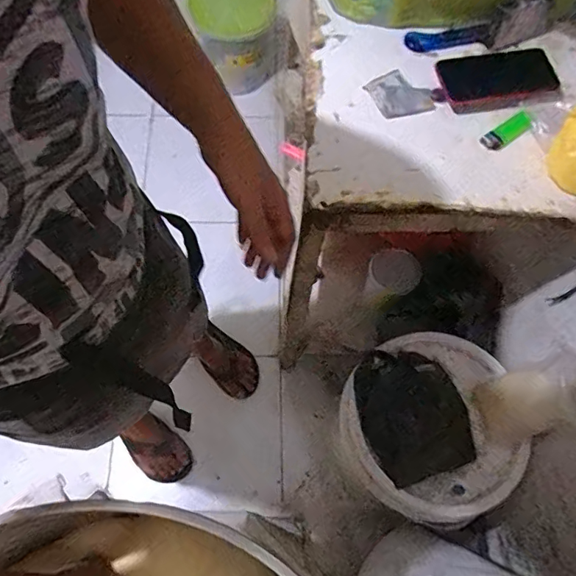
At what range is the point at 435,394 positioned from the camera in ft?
2.713

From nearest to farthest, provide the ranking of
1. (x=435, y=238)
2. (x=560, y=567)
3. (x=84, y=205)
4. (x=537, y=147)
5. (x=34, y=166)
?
(x=34, y=166) < (x=84, y=205) < (x=537, y=147) < (x=560, y=567) < (x=435, y=238)

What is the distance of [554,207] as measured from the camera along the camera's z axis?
58.4 centimetres

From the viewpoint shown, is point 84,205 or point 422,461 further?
point 422,461

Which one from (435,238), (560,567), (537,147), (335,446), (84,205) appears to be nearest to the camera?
(84,205)

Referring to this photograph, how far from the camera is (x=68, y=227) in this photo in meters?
0.304

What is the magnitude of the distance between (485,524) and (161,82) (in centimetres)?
99.5

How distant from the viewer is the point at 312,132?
2.057 feet

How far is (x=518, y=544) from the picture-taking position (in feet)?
2.939

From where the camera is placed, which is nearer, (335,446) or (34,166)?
(34,166)

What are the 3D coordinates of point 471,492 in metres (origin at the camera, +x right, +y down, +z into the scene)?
(0.300, 0.336, 0.782)

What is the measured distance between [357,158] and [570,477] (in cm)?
57.3

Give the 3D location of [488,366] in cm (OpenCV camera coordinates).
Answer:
(35.8, 14.1, 86.0)

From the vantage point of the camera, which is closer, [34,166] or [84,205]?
[34,166]

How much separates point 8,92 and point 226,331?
3.578ft

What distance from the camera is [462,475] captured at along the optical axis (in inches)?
31.10

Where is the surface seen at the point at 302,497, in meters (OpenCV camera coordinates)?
(0.034, 0.490, 1.105)

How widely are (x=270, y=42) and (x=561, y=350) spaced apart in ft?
4.263

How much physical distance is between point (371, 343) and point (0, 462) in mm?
913

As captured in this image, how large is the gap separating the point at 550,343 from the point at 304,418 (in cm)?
58.6

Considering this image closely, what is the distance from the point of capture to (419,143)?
629 millimetres

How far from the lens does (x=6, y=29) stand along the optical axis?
0.639 ft

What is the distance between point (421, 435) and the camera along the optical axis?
794mm
